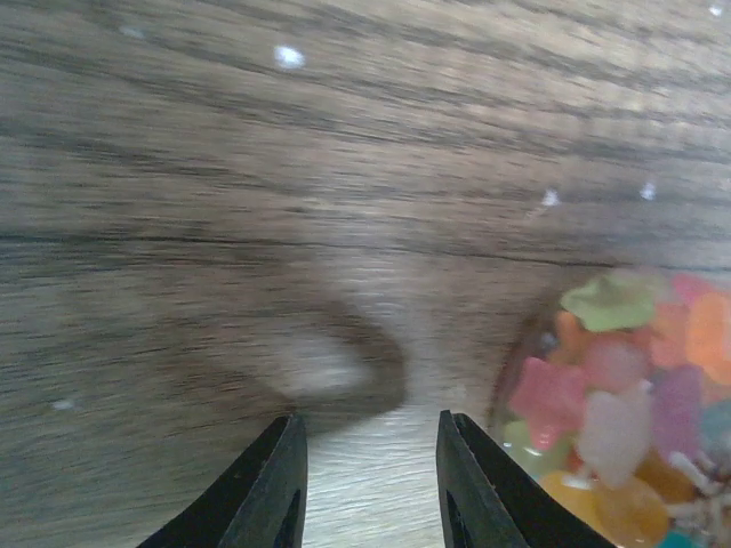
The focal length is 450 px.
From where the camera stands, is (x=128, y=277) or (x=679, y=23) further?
(x=679, y=23)

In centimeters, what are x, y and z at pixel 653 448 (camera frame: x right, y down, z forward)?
(6.3, 3.8, 9.8)

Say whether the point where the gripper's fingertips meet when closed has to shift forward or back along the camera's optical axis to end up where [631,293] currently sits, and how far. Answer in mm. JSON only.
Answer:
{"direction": "forward", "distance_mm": 22}

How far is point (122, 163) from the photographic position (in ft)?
0.24

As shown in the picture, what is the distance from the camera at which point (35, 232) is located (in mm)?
71

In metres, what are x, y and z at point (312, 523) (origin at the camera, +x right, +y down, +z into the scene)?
(-0.014, 0.058, 0.105)

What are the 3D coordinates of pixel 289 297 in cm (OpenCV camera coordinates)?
(-1.6, 0.4, 9.0)

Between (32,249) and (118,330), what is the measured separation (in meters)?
0.02

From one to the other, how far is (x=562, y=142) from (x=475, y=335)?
51mm

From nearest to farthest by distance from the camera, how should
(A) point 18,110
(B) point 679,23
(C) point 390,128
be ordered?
1. (A) point 18,110
2. (C) point 390,128
3. (B) point 679,23

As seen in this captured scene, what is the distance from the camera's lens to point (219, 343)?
86mm

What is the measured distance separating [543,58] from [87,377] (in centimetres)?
11.3

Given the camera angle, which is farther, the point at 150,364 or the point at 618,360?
the point at 618,360

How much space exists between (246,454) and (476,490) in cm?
3.6

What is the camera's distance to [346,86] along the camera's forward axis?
0.276ft

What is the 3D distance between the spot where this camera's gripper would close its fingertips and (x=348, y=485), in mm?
19

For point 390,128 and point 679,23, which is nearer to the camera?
point 390,128

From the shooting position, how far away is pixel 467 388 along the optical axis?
113 mm

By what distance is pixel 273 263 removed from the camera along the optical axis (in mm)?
87

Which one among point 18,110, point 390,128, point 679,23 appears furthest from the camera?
point 679,23

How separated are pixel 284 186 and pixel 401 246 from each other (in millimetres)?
28

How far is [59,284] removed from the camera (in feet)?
0.24

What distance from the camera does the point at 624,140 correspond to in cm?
11.3

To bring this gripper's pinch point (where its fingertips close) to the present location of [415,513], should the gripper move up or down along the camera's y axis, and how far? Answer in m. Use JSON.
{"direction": "down", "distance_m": 0.027}

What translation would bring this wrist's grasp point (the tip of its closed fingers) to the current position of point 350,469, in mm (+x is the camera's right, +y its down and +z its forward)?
(-5, 10, 10)

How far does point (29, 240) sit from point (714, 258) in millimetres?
176

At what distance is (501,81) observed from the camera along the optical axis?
0.315 feet
